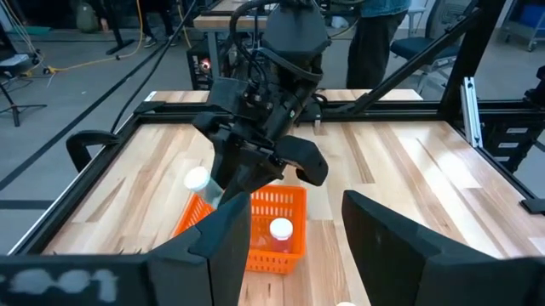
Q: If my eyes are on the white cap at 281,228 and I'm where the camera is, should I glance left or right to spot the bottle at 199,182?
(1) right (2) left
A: (2)
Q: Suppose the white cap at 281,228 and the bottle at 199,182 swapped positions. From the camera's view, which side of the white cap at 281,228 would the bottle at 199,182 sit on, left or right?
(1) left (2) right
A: (2)
